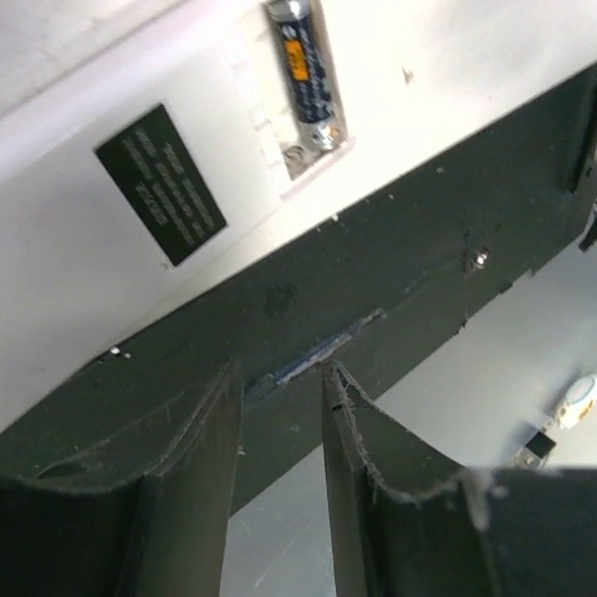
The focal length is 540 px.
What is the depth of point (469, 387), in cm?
39.6
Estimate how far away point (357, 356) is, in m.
0.252
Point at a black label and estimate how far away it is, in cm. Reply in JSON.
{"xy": [146, 161], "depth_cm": 11.1}
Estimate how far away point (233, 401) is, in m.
0.129
